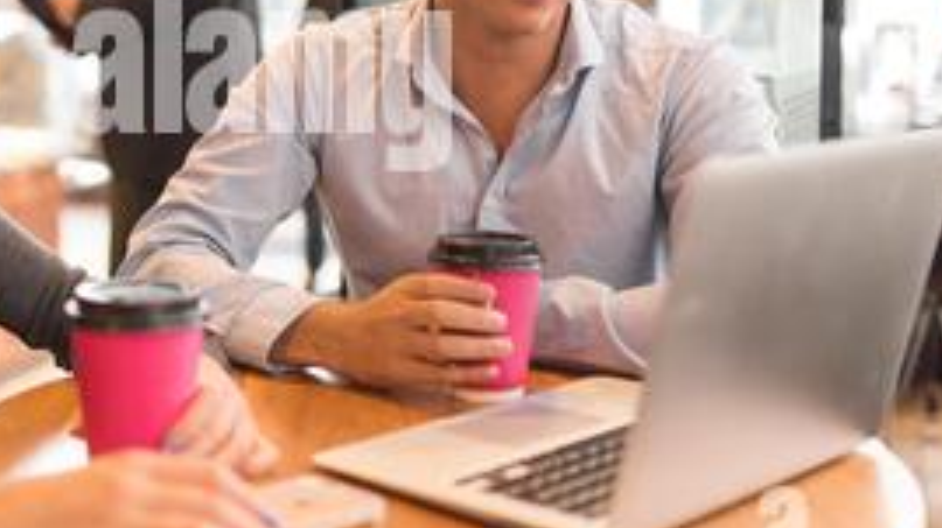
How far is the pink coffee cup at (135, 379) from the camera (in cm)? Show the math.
Edges: (135, 281), (135, 450)
Physical span ≈ 11.0 cm
Span in pixels = 450 - 281 = 169 px
Focal length ≈ 1530 px
Depth = focal length × physical span / span in pixels = 1530 × 11.0 / 169 = 99.6 cm
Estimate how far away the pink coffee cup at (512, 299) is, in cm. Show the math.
Edges: (453, 232), (521, 391)
Physical span ≈ 13.4 cm
Span in pixels = √((521 - 453)² + (391 - 232)²) = 173 px
Depth = focal length × physical span / span in pixels = 1530 × 13.4 / 173 = 118.5 cm
